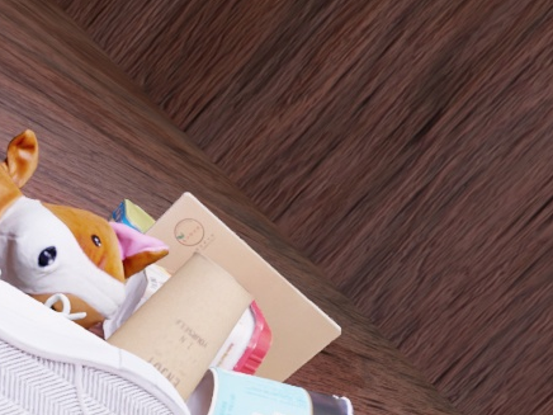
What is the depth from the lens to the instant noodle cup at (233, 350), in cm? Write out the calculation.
Edges: (122, 301), (271, 343)
True span across the view ≈ 14.1 cm
Span in the image = sqrt((271 - 122)^2 + (343 - 301)^2) = 155 px
Focal length ≈ 1160 px
Distance = focal length * true span / span in the image = 1160 * 14.1 / 155 = 105.5 cm
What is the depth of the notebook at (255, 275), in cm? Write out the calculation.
Edges: (156, 219), (309, 359)
True span across the view ≈ 20.1 cm
Span in the image = sqrt((309 - 156)^2 + (359 - 219)^2) = 207 px
Distance = focal length * true span / span in the image = 1160 * 20.1 / 207 = 112.6 cm
